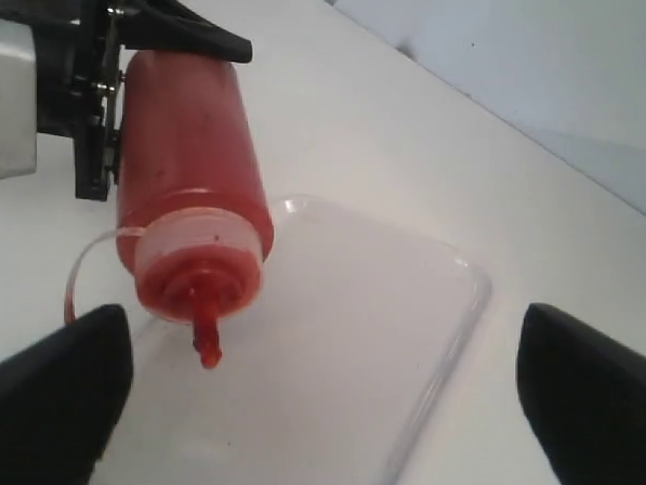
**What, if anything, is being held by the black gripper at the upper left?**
It is holding a red squeeze bottle.

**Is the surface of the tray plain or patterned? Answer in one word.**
Plain

**Can you tell me whether the nozzle near (206, 333) or the bare tray near (381, 341) is closer to the camera?**
the nozzle

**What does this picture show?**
A robot gripper holds a red squeeze bottle upside down over an empty, pale tray on a white surface.

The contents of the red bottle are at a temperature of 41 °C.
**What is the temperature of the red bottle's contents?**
The contents of the red bottle are at 41 °C.

